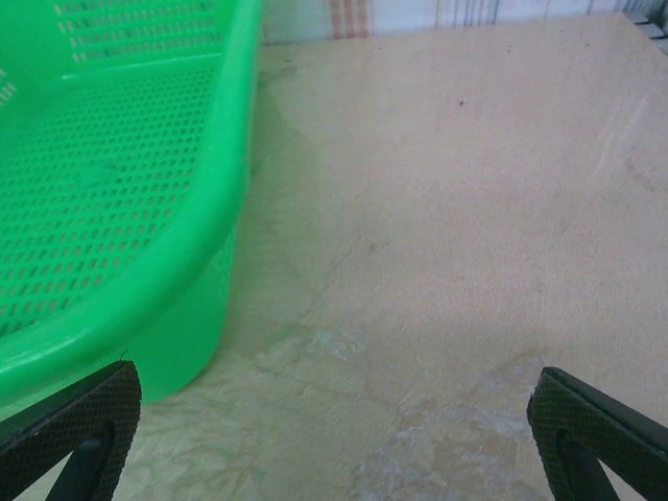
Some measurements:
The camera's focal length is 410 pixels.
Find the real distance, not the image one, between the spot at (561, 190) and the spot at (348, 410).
Looks like 16.5 cm.
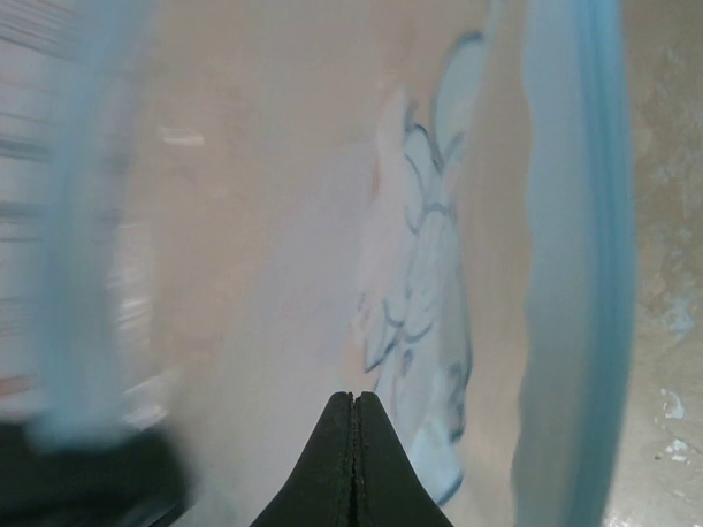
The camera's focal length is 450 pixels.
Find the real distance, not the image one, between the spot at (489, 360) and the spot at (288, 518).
Looks like 25.8 cm.
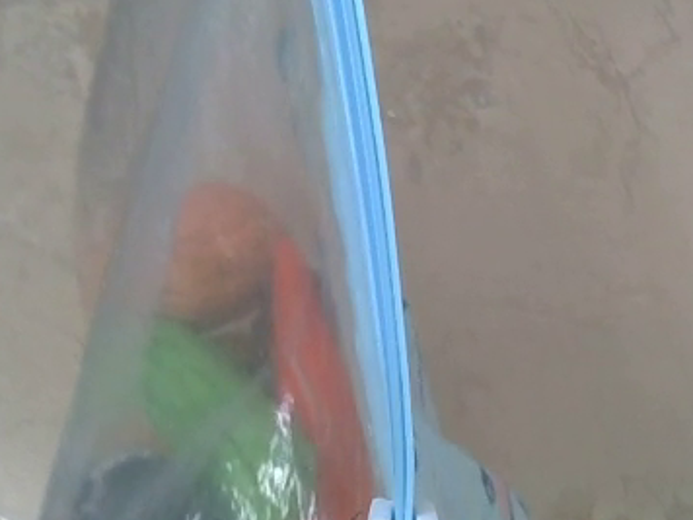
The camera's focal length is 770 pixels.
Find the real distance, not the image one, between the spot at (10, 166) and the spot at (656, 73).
Looks like 41.5 cm.
